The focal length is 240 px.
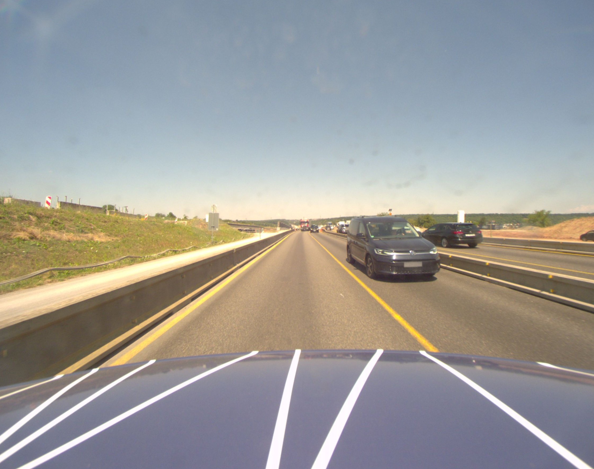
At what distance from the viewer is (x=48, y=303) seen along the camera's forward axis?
6072 millimetres

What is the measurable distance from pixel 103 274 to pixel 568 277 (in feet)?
52.5

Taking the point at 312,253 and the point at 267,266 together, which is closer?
the point at 267,266

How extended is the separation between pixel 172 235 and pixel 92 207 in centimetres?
725

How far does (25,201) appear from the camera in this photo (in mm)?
16544

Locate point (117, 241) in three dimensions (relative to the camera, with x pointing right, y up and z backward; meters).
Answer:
(-13.48, -0.48, -18.29)

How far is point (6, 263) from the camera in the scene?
10161mm

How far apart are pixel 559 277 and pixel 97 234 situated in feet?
80.5

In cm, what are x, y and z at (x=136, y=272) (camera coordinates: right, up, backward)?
(-658, -156, -1003)

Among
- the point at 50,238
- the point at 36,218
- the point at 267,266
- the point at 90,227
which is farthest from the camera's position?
the point at 90,227

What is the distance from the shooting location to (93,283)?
8230 mm

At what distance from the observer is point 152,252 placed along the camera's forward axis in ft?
60.4

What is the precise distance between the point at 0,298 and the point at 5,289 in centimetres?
44

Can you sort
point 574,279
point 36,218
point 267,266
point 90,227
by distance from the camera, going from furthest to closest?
1. point 90,227
2. point 36,218
3. point 267,266
4. point 574,279

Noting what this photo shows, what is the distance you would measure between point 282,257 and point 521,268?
9.59 m

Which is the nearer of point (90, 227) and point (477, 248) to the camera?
point (477, 248)

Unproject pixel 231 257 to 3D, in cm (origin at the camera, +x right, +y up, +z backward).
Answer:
(-231, -82, -865)

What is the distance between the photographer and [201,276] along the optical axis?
19.8 ft

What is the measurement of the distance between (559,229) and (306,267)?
69.7 m

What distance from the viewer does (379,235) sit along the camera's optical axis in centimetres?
957

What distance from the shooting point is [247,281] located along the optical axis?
7.60 m

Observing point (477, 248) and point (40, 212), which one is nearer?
point (477, 248)

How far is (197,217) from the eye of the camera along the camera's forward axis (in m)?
60.8
